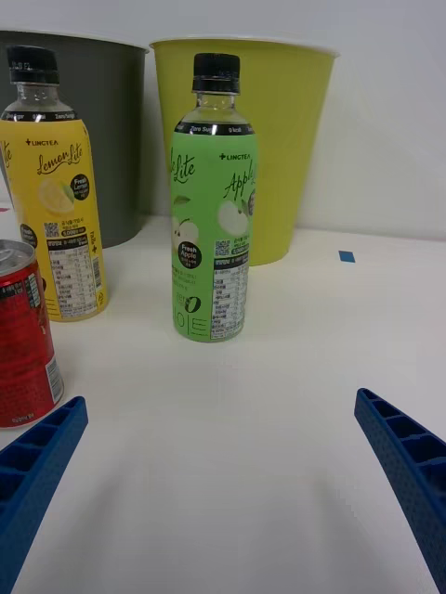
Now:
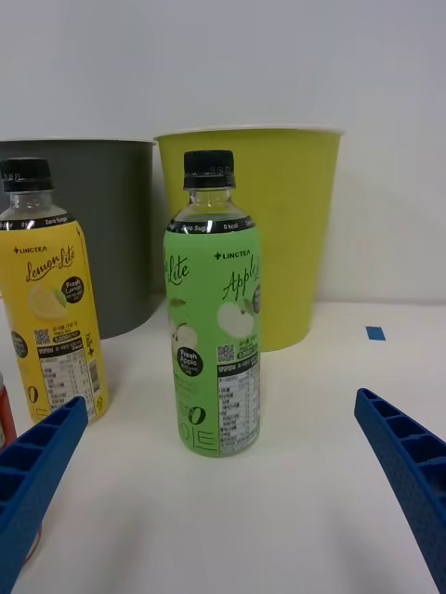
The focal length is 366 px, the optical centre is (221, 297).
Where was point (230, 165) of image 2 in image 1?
[237, 71]
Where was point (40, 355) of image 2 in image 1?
[49, 248]
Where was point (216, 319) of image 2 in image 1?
[216, 216]
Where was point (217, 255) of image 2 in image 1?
[222, 156]
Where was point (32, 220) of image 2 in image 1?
[42, 113]
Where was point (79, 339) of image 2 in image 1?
[84, 235]
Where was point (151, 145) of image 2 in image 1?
[144, 52]
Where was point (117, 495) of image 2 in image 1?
[123, 366]
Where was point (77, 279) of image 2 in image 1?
[84, 177]
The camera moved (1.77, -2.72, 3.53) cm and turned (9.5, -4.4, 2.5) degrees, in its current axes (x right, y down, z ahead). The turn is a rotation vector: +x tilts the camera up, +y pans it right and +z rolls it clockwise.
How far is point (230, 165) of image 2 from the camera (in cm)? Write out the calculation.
In image 1: (237, 71)
Lens distortion: small
Corrected for the turn = (237, 71) rotated by (-9.5, 4.4, -2.5) degrees = (255, 146)
Parallax in x = 255 − 230 = 25 px
Pixels from centre = 255 − 221 = 34 px
Depth = (focal length × move right − pixels from centre × move ahead) ÷ parallax = (366 × 1.77 − 34 × 3.53) ÷ 25 = (647.82 − 120.02) ÷ 25 = 527.8 ÷ 25 = 21.1 cm
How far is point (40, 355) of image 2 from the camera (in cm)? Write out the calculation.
In image 1: (49, 248)
Lens distortion: small
Corrected for the turn = (49, 248) rotated by (-9.5, 4.4, -2.5) degrees = (83, 316)
Parallax in x = 83 − 40 = 43 px
Pixels from centre = 83 − 221 = -138 px
Depth = (focal length × move right − pixels from centre × move ahead) ÷ parallax = (366 × 1.77 − (-138) × 3.53) ÷ 43 = (647.82 − (-487.14)) ÷ 43 = 1134.96 ÷ 43 = 26.4 cm
